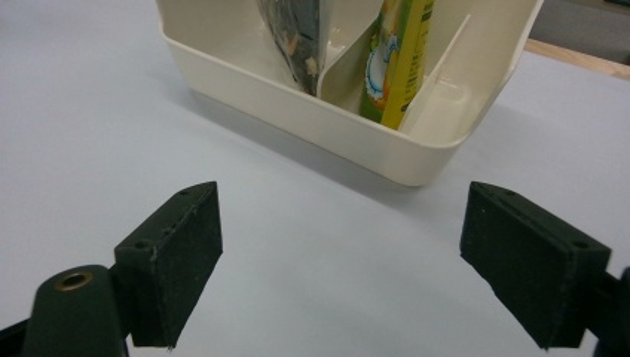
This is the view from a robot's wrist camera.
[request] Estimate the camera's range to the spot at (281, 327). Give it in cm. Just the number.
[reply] 15.8
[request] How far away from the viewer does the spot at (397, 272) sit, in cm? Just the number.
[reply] 17.7
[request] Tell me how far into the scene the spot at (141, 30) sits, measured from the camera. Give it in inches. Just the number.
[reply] 12.6
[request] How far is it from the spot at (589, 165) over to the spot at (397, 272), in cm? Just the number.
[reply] 17.2
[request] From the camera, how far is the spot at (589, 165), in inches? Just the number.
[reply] 9.1
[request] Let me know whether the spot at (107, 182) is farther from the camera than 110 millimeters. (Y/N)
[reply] Y
